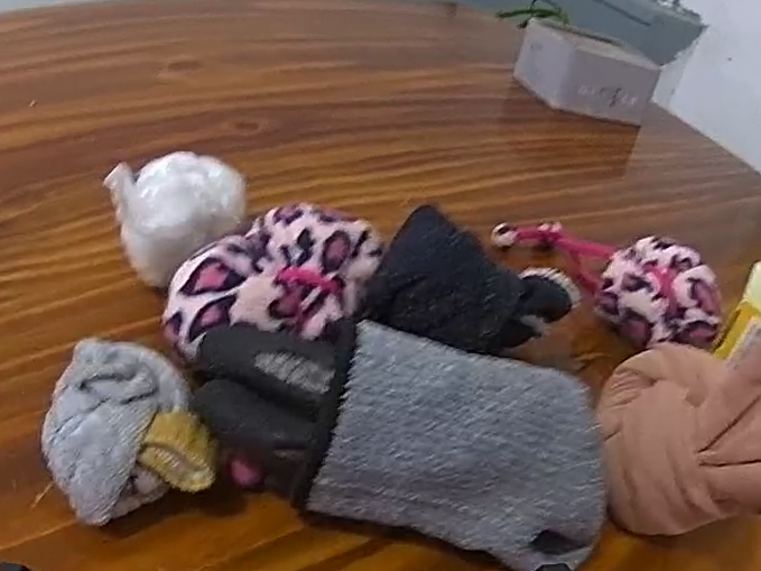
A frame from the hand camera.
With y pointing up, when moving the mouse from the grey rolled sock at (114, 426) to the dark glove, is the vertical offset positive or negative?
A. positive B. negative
A
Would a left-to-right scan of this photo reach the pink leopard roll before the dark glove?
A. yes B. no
A
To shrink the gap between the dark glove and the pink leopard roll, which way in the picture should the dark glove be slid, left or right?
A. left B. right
A
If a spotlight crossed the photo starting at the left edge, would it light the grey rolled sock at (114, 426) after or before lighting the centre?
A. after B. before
B
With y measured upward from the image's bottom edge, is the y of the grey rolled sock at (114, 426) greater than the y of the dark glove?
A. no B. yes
A
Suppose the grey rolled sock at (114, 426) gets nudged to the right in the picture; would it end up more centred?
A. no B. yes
B
